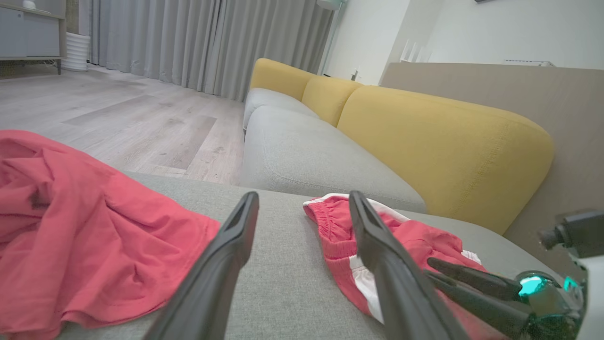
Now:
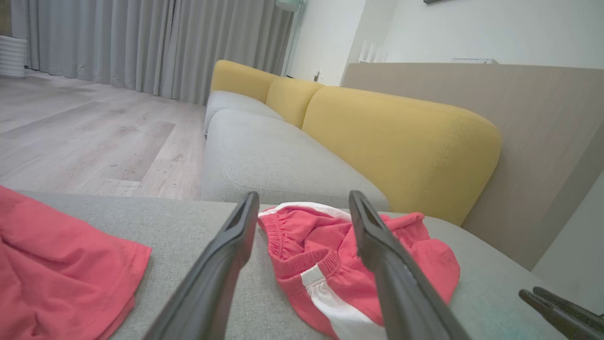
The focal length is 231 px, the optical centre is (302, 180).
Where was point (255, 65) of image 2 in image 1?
[292, 63]
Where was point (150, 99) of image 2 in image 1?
[194, 94]
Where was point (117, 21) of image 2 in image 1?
[168, 21]
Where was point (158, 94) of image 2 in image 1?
[201, 90]
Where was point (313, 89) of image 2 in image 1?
[350, 88]
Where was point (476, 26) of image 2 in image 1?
[531, 26]
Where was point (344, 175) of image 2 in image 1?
[381, 175]
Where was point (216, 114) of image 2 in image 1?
[256, 110]
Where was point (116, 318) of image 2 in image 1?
hidden
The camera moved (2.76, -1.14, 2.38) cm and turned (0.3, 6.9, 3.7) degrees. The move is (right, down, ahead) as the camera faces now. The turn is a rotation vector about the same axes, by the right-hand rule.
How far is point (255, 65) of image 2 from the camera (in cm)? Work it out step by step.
Match in image 1: (292, 63)
Lens distortion: small
Corrected for the turn = (292, 63) rotated by (-0.3, -6.9, -3.7) degrees = (256, 65)
Parallax in x = 256 - 255 = 1 px, too small to triangulate
Depth by eye: about 331.3 cm
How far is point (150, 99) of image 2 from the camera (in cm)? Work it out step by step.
Match in image 1: (194, 94)
Lens distortion: small
Corrected for the turn = (194, 94) rotated by (-0.3, -6.9, -3.7) degrees = (152, 98)
Parallax in x = 152 - 150 = 2 px, too small to triangulate
Depth by eye: about 270.4 cm
